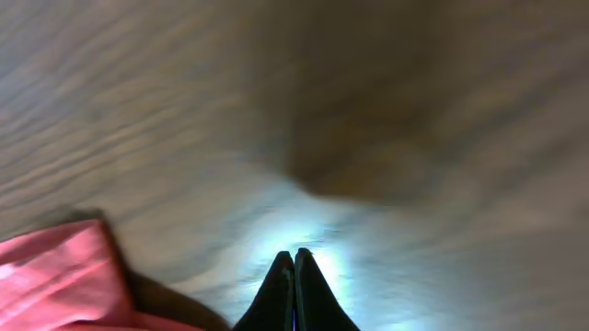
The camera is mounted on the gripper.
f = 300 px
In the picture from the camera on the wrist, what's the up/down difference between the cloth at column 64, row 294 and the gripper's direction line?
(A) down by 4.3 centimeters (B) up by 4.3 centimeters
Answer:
A
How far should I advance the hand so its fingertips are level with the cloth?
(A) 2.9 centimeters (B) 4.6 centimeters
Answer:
A
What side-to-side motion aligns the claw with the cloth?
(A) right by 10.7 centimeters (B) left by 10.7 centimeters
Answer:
B
